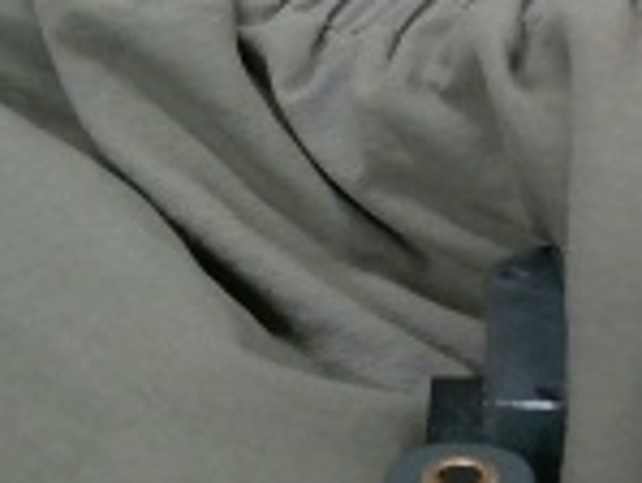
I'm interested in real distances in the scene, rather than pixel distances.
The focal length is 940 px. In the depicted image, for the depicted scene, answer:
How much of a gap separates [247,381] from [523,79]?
0.045m

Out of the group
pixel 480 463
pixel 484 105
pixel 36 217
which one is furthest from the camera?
pixel 36 217

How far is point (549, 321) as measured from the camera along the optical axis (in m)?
0.089

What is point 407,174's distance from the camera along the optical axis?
11.8cm

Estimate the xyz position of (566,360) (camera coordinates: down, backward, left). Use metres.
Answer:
(0.010, -0.077, -0.021)

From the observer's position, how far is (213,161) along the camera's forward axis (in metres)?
0.133

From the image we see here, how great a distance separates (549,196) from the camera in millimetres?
96

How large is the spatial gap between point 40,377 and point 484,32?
6.3 cm

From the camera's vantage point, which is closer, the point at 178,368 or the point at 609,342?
the point at 609,342

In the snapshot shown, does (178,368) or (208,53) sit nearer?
(178,368)

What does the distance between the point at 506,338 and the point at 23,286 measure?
0.062 m

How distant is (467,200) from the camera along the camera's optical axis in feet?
0.375

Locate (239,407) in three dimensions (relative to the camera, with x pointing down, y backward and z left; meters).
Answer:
(0.018, -0.105, 0.008)

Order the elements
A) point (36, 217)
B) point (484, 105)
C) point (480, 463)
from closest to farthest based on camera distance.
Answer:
1. point (480, 463)
2. point (484, 105)
3. point (36, 217)

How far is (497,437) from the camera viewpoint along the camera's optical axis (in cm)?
7.8

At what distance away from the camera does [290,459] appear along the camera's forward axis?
0.101m

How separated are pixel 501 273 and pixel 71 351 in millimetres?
50

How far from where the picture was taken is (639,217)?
0.255ft

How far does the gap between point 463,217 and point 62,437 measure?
0.173 feet

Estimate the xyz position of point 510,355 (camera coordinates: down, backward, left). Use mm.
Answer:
(10, -84, -17)

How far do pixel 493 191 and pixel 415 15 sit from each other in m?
0.028

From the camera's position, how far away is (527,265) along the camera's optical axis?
3.99 inches

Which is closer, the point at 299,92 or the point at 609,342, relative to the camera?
the point at 609,342
